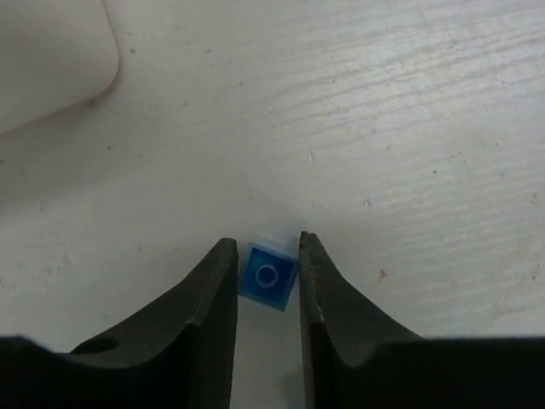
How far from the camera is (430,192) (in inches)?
5.85

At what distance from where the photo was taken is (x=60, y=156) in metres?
0.163

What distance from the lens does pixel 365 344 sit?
0.239 feet

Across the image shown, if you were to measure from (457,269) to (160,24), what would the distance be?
0.118m

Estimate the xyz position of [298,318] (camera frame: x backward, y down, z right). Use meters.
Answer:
(-0.155, 0.035, 0.008)

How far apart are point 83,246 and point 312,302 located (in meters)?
0.095

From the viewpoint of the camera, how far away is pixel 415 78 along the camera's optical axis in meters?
0.148

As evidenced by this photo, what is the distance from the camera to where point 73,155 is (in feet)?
0.531

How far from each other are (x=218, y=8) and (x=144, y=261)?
3.23 inches

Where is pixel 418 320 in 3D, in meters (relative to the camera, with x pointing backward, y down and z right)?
(-0.151, 0.034, 0.043)

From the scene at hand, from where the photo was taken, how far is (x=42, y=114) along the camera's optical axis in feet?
0.509

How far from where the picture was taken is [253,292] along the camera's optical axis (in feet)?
0.505

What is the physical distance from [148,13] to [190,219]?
66 mm

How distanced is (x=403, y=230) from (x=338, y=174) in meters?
0.026

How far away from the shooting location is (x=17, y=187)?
165 millimetres

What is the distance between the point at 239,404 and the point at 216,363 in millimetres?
55

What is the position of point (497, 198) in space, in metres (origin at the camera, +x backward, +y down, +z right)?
(-0.146, -0.002, 0.066)

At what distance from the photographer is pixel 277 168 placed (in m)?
0.154
